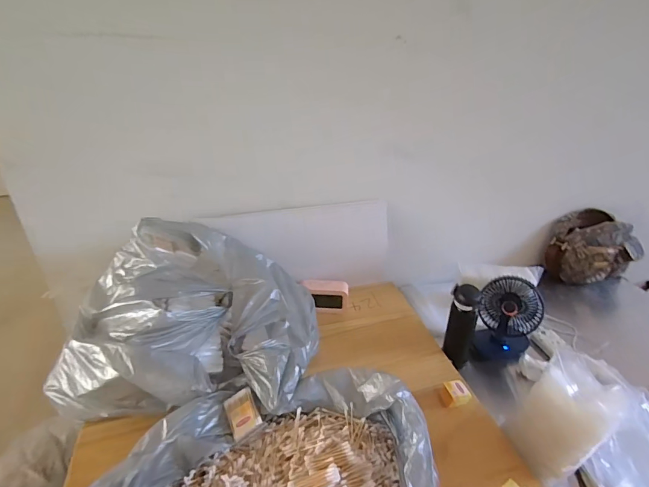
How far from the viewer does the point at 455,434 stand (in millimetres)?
773

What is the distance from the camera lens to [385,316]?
1041 millimetres

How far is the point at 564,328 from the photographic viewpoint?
1086mm

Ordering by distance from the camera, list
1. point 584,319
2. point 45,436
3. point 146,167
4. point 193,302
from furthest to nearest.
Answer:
point 584,319, point 45,436, point 146,167, point 193,302

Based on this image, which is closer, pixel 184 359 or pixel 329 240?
pixel 184 359

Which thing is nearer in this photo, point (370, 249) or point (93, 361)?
point (93, 361)

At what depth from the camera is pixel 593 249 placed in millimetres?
1249

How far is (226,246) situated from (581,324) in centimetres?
121.7

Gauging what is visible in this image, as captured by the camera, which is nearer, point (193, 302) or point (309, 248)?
point (193, 302)

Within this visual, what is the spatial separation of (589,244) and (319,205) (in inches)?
35.82

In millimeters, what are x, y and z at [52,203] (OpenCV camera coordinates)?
(-591, -87, 868)

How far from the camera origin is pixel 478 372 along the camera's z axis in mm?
987

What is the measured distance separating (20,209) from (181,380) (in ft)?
1.67

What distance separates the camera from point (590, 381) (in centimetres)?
64.4

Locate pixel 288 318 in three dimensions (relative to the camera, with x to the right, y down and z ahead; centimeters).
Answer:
(-7.5, 15.9, 81.9)

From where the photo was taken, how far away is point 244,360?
714 mm

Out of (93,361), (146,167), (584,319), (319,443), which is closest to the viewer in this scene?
(319,443)

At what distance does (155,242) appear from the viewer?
0.83 meters

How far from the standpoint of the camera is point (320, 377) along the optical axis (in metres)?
0.72

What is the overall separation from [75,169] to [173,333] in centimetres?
46.4

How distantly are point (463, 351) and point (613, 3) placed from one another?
1.19 m

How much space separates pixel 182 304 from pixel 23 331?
5.977 ft

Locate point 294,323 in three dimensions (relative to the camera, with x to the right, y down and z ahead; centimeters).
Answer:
(-6.1, 17.0, 81.9)
